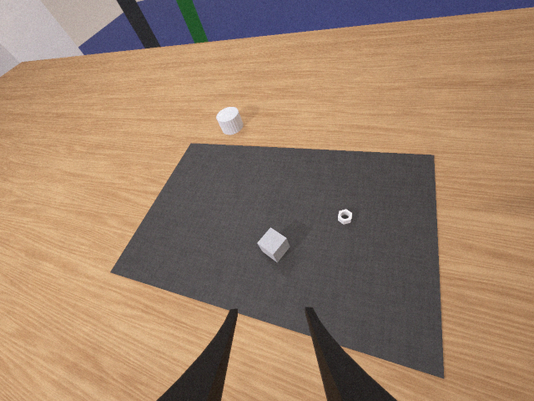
Prompt: How far above or below the gripper's pointing line is the nut in the wrist camera image? Give it in cm. Format: JSON Count down as positive.
Response: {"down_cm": -4}

Prompt: How far left or right of the fingertips is the spot at [511, 338]? Give it in cm. Format: JSON Use signs: + is right.
Response: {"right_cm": 22}

Prompt: If the gripper moves 16 cm in the direction it points, is it still short of the cap, or not? Format: JSON
Response: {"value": true}

Prompt: How far is the spot at [127, 177] from the end of the gripper fingers? Give it in cm. Format: JSON
Response: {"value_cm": 45}

Prompt: What left/right and up/down correction puts the spot at [406, 131] dead ahead of the jaws? Give it in cm. Format: JSON Count right and down as positive.
Response: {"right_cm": 21, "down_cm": -16}

